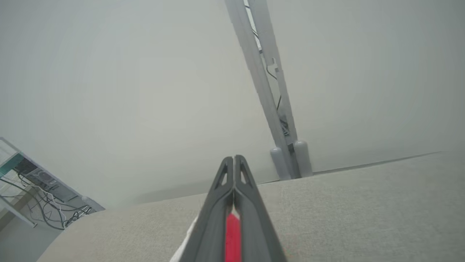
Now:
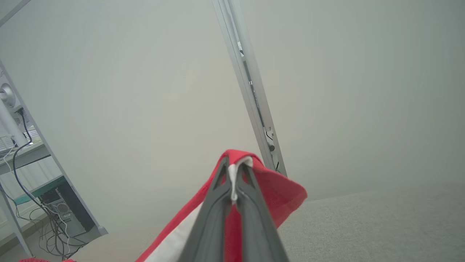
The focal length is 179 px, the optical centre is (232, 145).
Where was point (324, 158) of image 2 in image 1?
[351, 103]
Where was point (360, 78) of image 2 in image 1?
out of view
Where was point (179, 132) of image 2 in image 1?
[138, 80]
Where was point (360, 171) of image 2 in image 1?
[395, 118]
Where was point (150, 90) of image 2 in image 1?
[74, 13]
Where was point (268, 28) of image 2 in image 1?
out of view
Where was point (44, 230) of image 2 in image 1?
[39, 195]
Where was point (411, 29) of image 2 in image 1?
out of view
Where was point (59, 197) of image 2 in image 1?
[35, 166]
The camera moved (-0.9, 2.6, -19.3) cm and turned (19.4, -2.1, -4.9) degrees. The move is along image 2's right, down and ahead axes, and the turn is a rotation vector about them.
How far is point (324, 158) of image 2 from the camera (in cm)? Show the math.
Same point in image 1: (351, 103)
Lens distortion: small
Without the rotation = (351, 103) rotated by (-19.4, 2.1, 4.9) degrees = (360, 175)
Parallax in x = 360 - 324 = 36 px
Pixels from centre = 360 - 232 = 128 px
Depth = (focal length · move right - pixels from centre · move ahead) / parallax = (179 · (-0.9) - 128 · (-19.3)) / 36 = (-161.1 - (-2470.4)) / 36 = 2309.3 / 36 = 64.1 cm
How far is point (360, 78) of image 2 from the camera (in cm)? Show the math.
Same point in image 1: out of view, so can't triangulate
Estimated depth ≈ 52.6 cm
